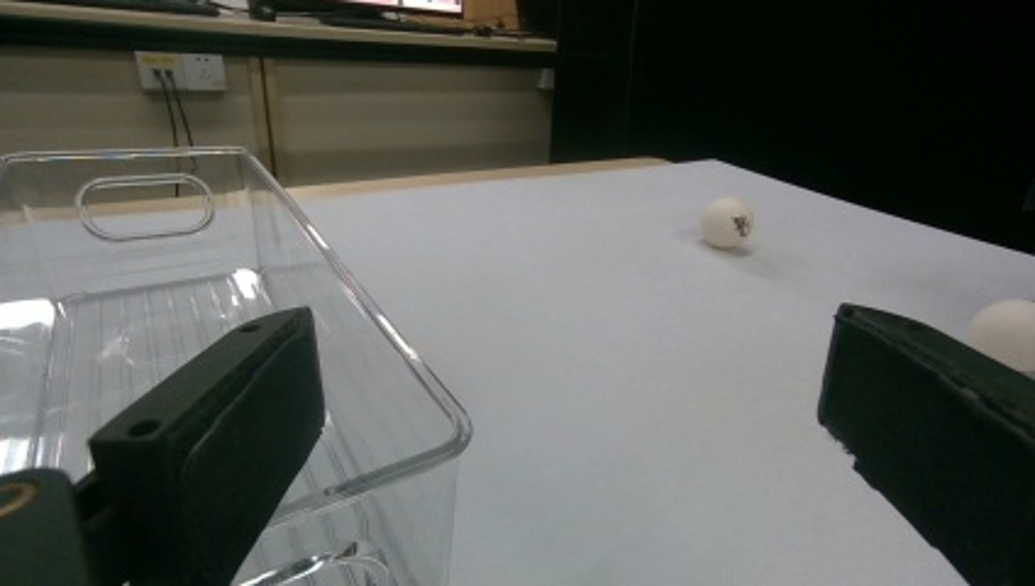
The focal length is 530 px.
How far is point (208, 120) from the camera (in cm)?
130.7
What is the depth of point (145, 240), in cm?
28.0
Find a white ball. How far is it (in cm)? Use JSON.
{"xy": [1004, 323], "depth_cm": 28.2}
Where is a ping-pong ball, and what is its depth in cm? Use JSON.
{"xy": [728, 220], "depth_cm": 40.1}
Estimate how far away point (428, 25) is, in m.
1.545
